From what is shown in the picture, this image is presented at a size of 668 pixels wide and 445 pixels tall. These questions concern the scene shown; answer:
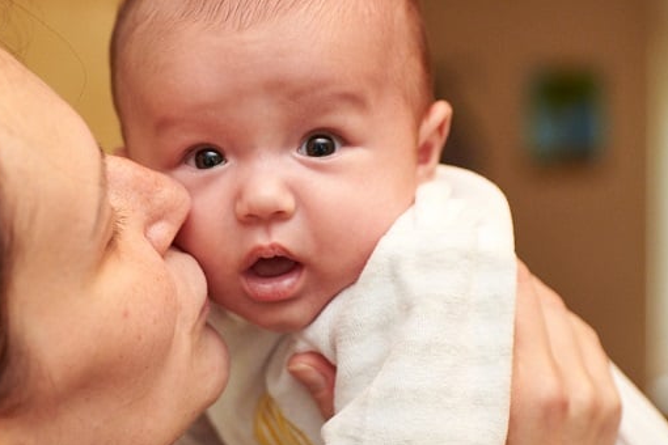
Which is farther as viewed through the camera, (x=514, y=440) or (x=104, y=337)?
(x=514, y=440)

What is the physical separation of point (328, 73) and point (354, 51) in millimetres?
32

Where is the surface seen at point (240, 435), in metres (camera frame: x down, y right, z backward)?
(0.18, -0.08, -1.01)

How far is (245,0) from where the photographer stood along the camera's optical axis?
35.4 inches

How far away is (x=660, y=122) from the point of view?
7.36 metres

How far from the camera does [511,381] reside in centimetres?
87

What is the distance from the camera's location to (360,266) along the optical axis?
889mm

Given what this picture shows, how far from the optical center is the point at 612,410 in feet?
3.00

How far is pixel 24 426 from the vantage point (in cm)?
71

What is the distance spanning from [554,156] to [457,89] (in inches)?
27.4

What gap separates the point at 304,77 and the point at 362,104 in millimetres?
52

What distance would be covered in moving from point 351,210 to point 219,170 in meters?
0.10

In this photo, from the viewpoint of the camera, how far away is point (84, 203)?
0.72 m

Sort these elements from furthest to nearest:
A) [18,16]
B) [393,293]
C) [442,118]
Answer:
1. [18,16]
2. [442,118]
3. [393,293]

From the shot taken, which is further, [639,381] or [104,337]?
[639,381]

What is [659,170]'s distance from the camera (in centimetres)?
740

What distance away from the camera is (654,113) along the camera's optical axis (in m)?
7.31

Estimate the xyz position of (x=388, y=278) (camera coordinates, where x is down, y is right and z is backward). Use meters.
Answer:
(0.04, 0.04, -0.87)

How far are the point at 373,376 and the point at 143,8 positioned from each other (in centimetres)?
34

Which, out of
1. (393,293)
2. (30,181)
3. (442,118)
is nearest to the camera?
(30,181)

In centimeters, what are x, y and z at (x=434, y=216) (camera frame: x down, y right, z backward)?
(0, 7, -90)

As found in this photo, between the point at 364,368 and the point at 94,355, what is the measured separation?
21 cm

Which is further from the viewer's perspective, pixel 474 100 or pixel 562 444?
pixel 474 100
